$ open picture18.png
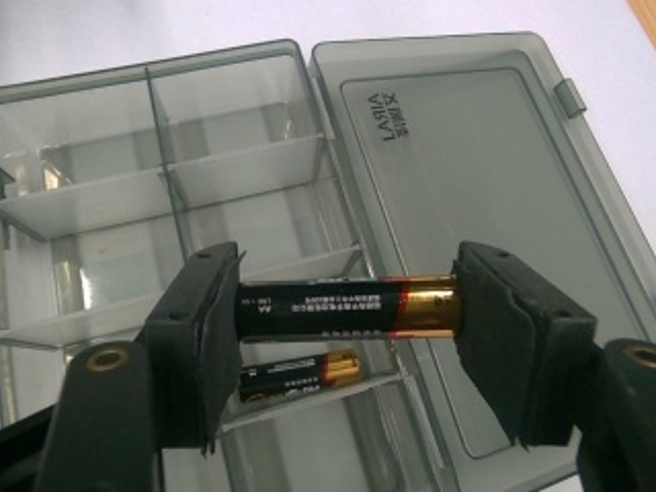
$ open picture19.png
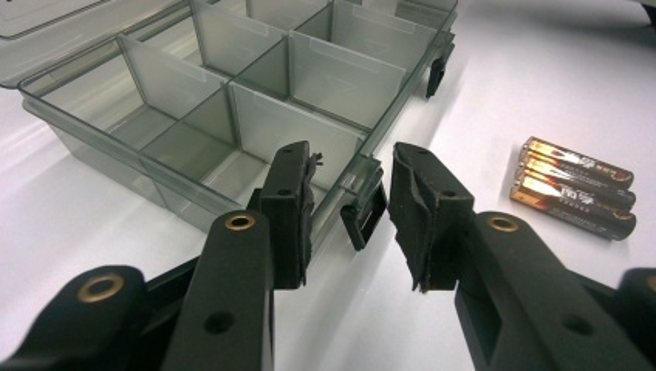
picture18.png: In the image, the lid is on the right.
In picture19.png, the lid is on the left.
